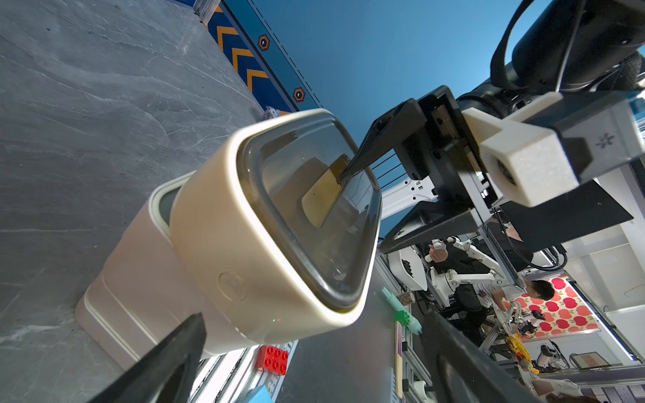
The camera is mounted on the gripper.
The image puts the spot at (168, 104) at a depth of 477mm.
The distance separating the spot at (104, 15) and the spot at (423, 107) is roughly 644mm.
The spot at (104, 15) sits 457mm from the camera.
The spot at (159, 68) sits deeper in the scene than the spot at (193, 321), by 419mm.
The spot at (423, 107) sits 180mm from the camera.
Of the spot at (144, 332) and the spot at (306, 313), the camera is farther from the spot at (144, 332).
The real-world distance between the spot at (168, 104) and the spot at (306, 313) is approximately 533mm.
